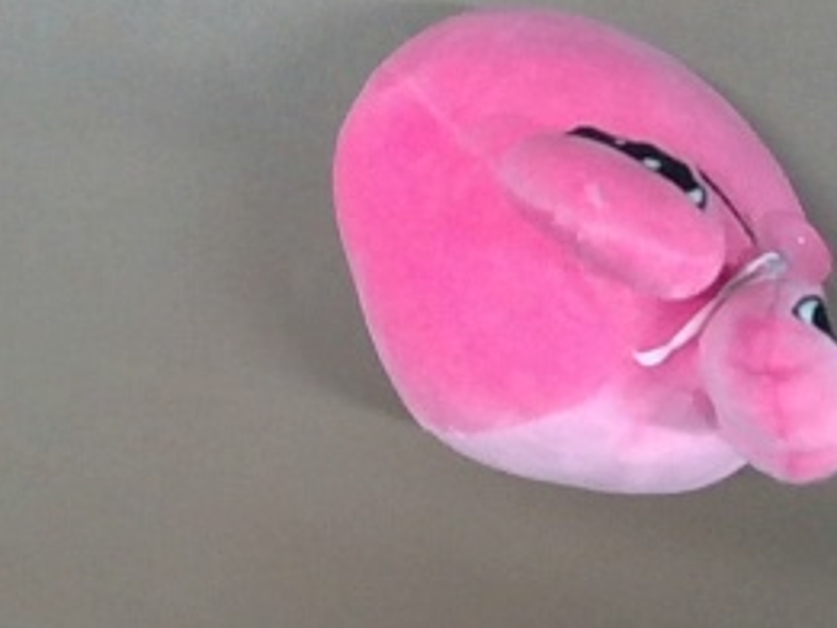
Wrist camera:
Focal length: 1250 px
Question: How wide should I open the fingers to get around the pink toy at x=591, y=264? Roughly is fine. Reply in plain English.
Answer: The real width of the pink toy at x=591, y=264 is roughly 0.14 meters.

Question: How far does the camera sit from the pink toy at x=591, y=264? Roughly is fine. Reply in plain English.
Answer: The distance between the lens and the pink toy at x=591, y=264 is 0.31 meters.

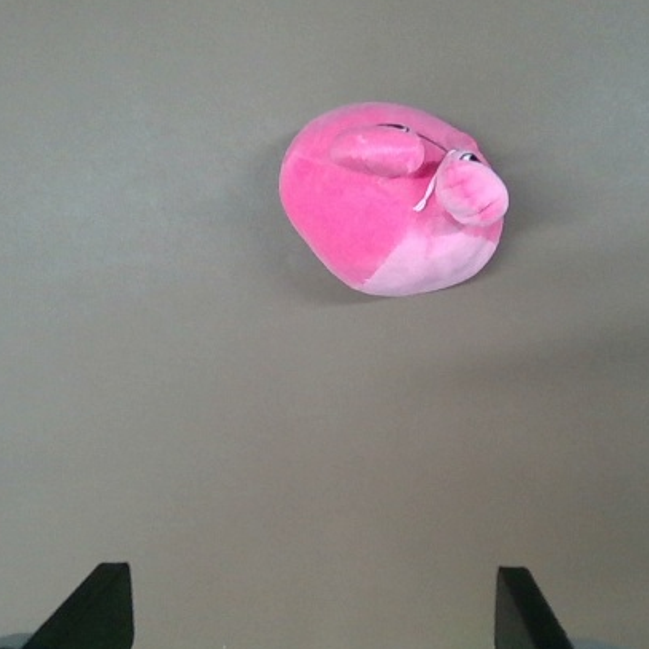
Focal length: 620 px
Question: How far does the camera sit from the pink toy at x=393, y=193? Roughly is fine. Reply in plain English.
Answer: The distance between the lens and the pink toy at x=393, y=193 is 0.43 meters.

